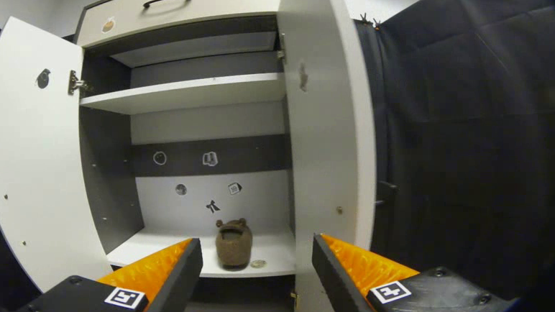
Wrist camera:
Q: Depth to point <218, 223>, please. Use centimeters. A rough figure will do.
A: 70 centimeters
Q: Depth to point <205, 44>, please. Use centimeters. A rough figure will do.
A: 55 centimeters
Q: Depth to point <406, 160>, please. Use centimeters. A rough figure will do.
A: 105 centimeters
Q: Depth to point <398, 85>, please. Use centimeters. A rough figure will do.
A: 106 centimeters
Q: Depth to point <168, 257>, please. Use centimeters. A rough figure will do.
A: 11 centimeters
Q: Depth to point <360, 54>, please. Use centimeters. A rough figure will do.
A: 16 centimeters
